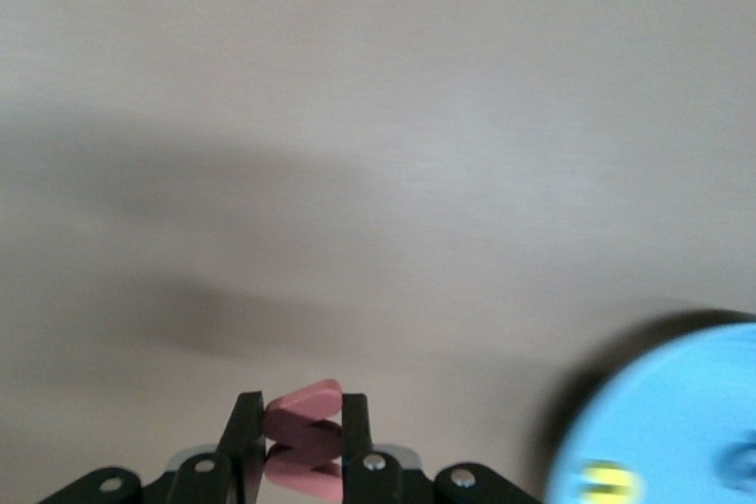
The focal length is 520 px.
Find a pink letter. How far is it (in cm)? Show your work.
Location: (303, 424)
Opposite edges: (302, 389), (302, 492)
Span in the image = 492 − 389 = 103 px
Physical span ≈ 3.1 cm
Distance = focal length × physical span / span in the image = 520 × 3.1 / 103 = 15.7 cm
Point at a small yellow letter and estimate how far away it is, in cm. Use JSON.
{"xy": [606, 485], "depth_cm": 27.4}
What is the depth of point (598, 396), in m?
0.26
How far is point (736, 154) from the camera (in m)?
0.27
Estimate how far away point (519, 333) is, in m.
0.27
